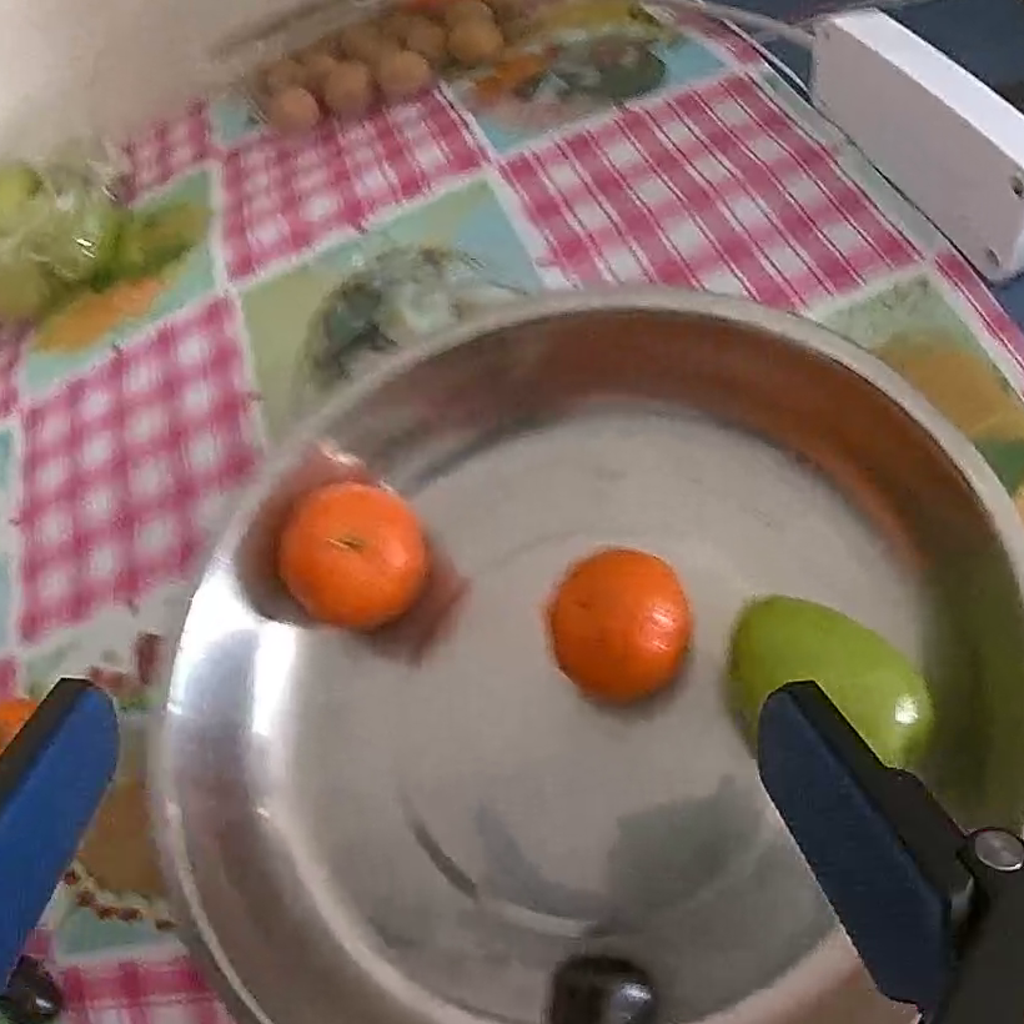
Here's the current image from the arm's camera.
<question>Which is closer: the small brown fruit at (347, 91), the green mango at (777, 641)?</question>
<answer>Going with the green mango.</answer>
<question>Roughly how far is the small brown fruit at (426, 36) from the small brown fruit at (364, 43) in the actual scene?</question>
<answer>Roughly 0.036 m in a straight line.</answer>
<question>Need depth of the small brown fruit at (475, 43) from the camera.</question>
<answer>Looks like 0.329 m.</answer>
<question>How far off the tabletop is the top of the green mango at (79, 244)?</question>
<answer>It reaches 0.041 m.</answer>
